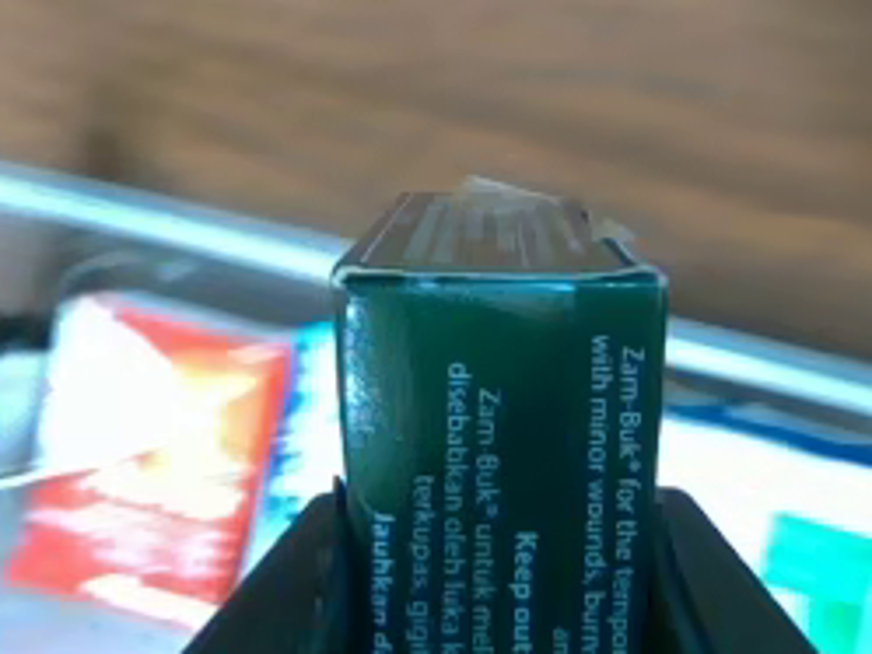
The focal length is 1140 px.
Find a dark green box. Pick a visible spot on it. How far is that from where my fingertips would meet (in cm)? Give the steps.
Where the fingertips would meet: at (495, 579), depth ≈ 9.5 cm
Dark green box: at (551, 470), depth ≈ 7.4 cm
Ahead = object depth - fingertip depth = 7.4 - 9.5 = -2.1 cm
Right of the fingertips ≈ 0.4 cm
Down from the fingertips ≈ -1.5 cm
Straight-line distance = √(ahead² + right² + down²) = √((-2.1)² + 0.4² + (-1.5)²) = 2.6 cm
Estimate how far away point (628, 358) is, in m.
0.074
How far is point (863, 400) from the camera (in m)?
0.332
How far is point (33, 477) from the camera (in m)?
0.328
